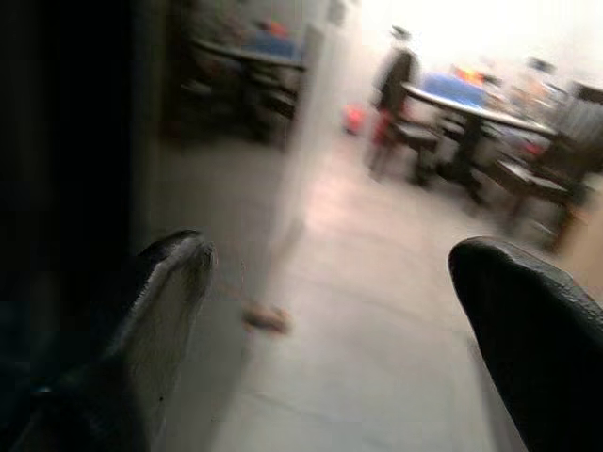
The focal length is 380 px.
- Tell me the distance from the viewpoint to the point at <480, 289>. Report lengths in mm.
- approximately 88 millimetres
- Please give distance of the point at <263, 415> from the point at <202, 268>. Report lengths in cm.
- approximately 89.4 centimetres
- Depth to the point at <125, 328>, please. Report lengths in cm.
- approximately 6.1 centimetres
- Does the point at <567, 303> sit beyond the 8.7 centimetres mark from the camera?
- no
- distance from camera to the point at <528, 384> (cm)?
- approximately 7.3 centimetres
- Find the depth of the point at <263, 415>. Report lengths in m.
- approximately 0.878 metres
